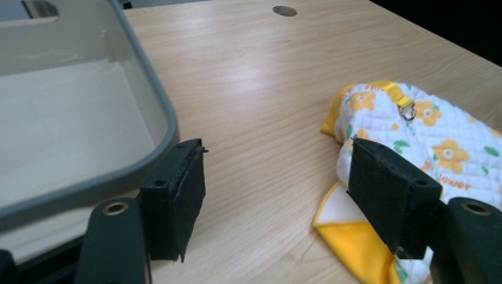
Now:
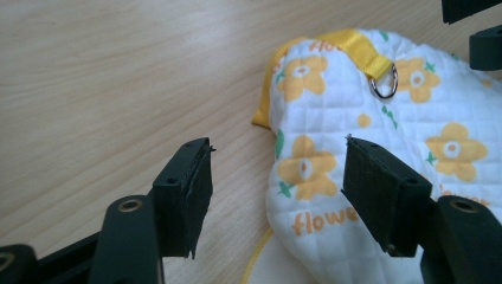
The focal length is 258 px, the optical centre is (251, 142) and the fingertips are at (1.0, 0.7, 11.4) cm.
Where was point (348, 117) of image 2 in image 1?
[386, 124]
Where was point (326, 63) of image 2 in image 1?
[375, 96]
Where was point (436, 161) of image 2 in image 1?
[438, 160]
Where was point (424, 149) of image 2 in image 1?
[431, 152]
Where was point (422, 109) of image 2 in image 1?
[430, 129]
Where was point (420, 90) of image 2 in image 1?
[429, 119]
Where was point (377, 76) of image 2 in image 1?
[403, 106]
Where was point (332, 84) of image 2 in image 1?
[378, 106]
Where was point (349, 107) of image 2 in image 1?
[387, 119]
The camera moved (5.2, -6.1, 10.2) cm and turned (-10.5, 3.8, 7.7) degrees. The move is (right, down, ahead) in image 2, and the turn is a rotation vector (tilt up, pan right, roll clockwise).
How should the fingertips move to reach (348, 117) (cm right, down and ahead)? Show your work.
Match in image 1: (386, 124)
Lens distortion: small
Corrected for the turn = (386, 124) rotated by (10.5, -3.8, -7.7) degrees = (363, 60)
Shift in y = 60 − 117 = -57 px
Pixels from centre = 60 − 142 = -82 px
Depth = (focal length × move down − pixels from centre × move ahead) ÷ shift = (258 × (-6.1) − (-82) × 10.2) ÷ (-57) = (-1573.8 − (-836.4)) ÷ (-57) = -737.4 ÷ (-57) = 12.9 cm
Right of the camera = (x − centre x) × depth ÷ focal length = (348 − 251) × 12.9 ÷ 258 = 4.8 cm
Down from the camera = (y − centre y) × depth ÷ focal length = (117 − 142) × 12.9 ÷ 258 = -1.2 cm
From the fingertips = (right, down, depth) − fingertips = (4.8, -1.2, 12.9) − (1.0, 0.7, 11.4) = (3.8, -1.9, 1.5) cm
Would the fingertips close on that exact spot? no
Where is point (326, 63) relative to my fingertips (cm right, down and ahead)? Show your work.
Match in image 1: (375, 96)
Lens distortion: small
Corrected for the turn = (375, 96) rotated by (10.5, -3.8, -7.7) degrees = (350, 31)
Shift in y = 31 − 63 = -32 px
Pixels from centre = 31 − 142 = -111 px
Depth = (focal length × move down − pixels from centre × move ahead) ÷ shift = (258 × (-6.1) − (-111) × 10.2) ÷ (-32) = (-1573.8 − (-1132.2)) ÷ (-32) = -441.6 ÷ (-32) = 13.8 cm
Right of the camera = (x − centre x) × depth ÷ focal length = (326 − 251) × 13.8 ÷ 258 = 4.0 cm
Down from the camera = (y − centre y) × depth ÷ focal length = (63 − 142) × 13.8 ÷ 258 = -4.2 cm
From the fingertips = (right, down, depth) − fingertips = (4.0, -4.2, 13.8) − (1.0, 0.7, 11.4) = (3.0, -4.9, 2.4) cm
Would the fingertips close on that exact spot? no
